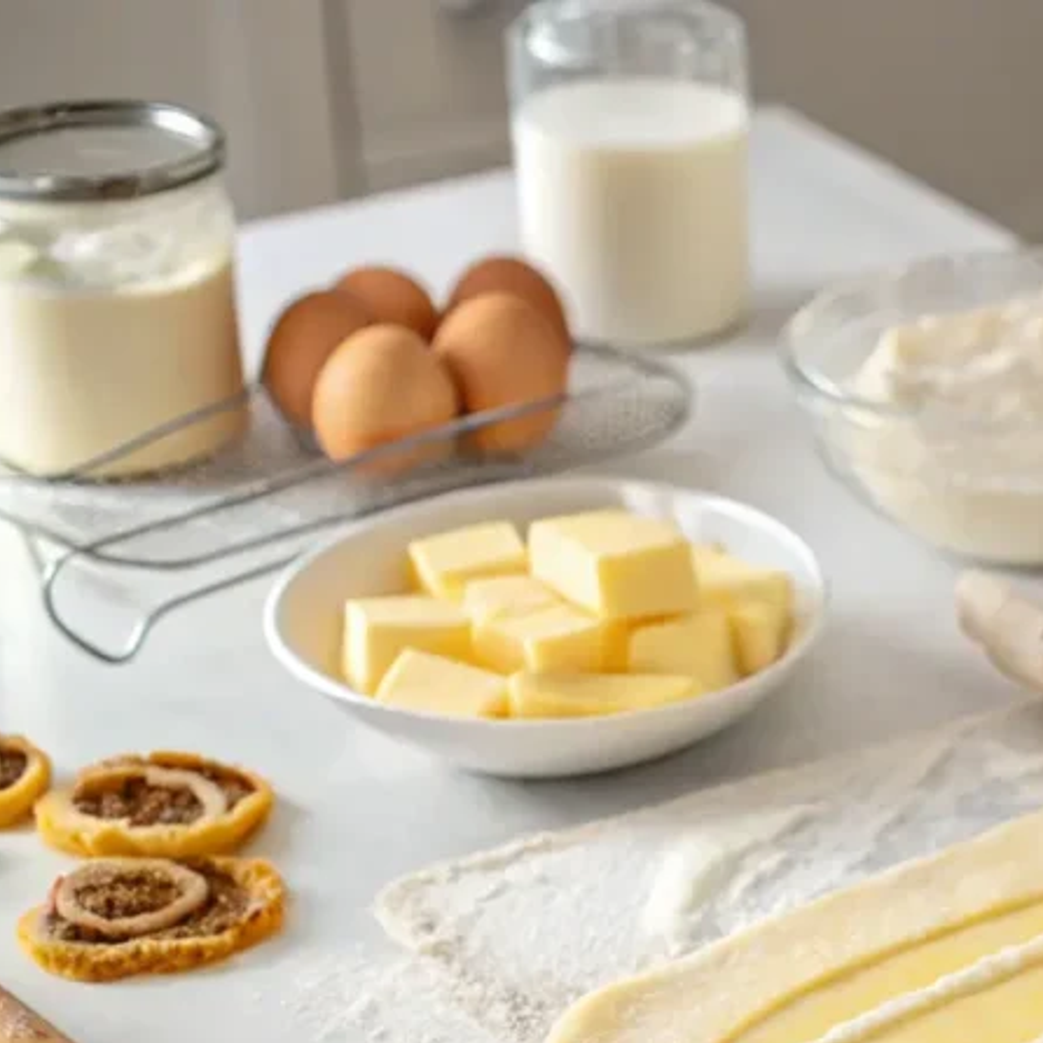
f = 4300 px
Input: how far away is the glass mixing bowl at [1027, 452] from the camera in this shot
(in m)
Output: 1.51 meters, roughly.
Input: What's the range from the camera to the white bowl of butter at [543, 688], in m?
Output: Roughly 1.39 meters from the viewpoint.
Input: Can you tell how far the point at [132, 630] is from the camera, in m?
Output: I'd say 1.49 meters.
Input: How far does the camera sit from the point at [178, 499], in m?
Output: The camera is 1.57 meters from the point at [178, 499].
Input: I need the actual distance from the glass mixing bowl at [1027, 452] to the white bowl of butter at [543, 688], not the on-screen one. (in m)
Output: Around 0.21 meters.
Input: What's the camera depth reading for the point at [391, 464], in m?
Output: That's 1.56 meters.
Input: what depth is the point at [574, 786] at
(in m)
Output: 1.41 meters or so.
